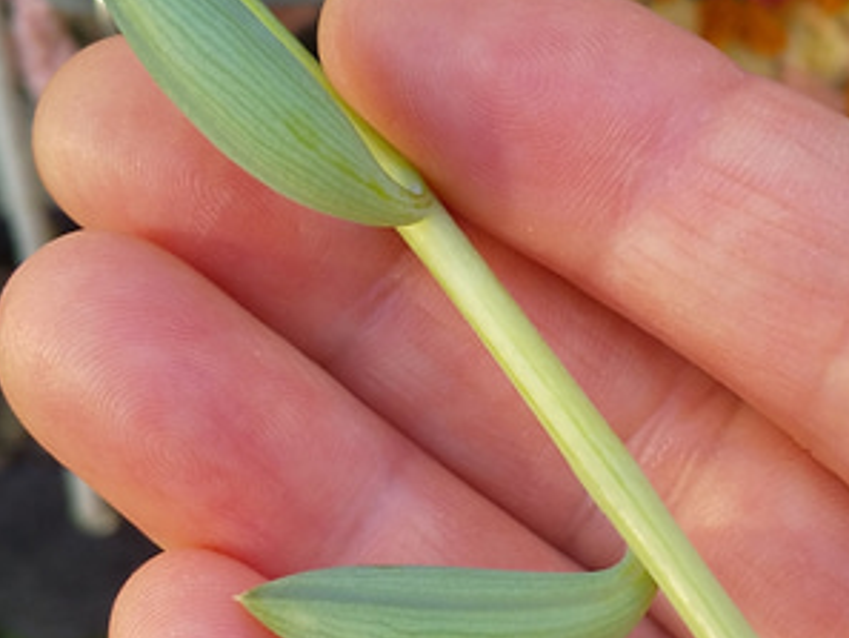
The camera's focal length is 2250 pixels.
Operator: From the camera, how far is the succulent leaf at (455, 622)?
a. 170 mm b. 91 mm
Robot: a
